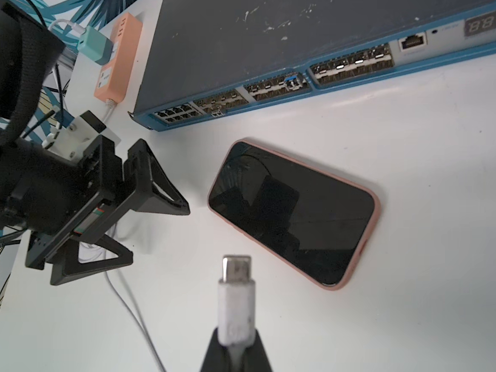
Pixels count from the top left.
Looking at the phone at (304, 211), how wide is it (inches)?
2.9 in
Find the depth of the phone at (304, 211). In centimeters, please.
23.3 cm
